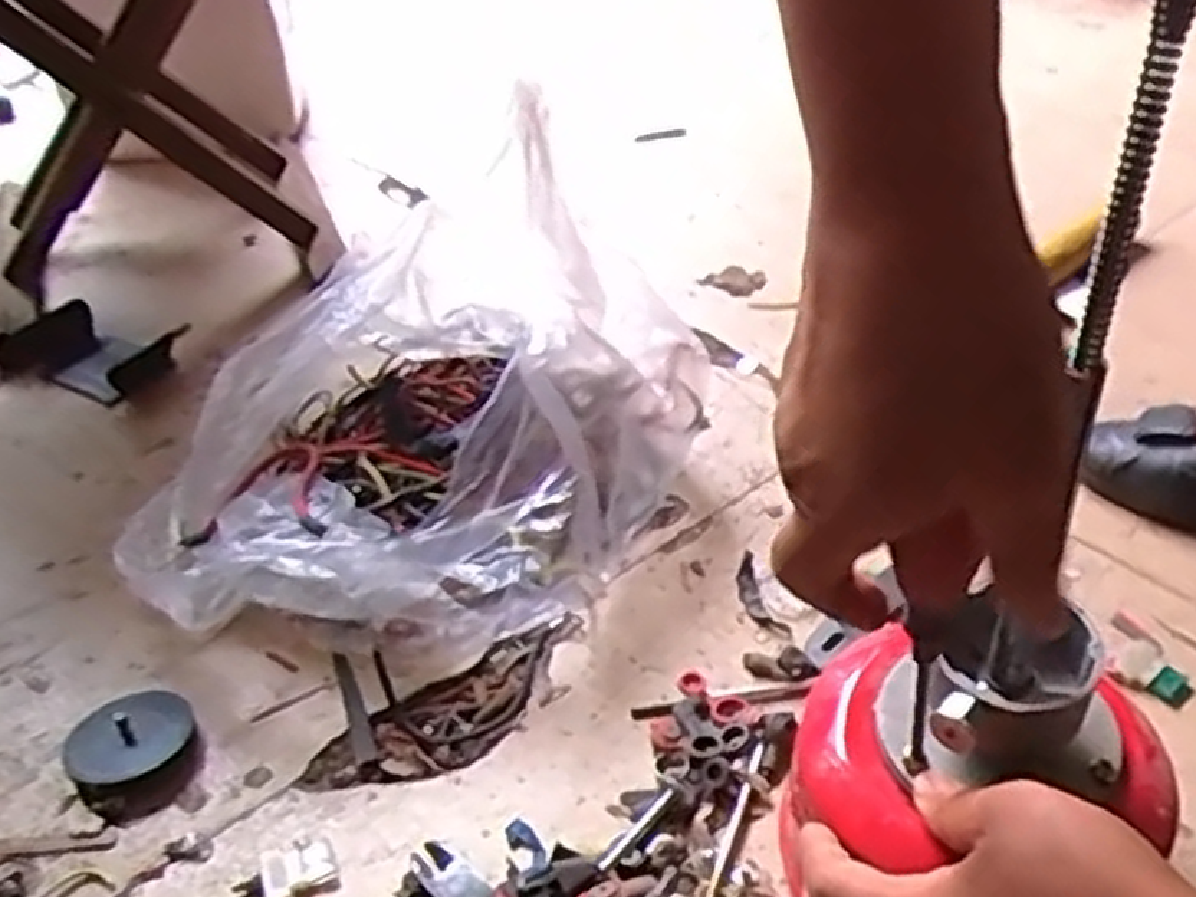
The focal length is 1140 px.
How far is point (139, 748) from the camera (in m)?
0.517
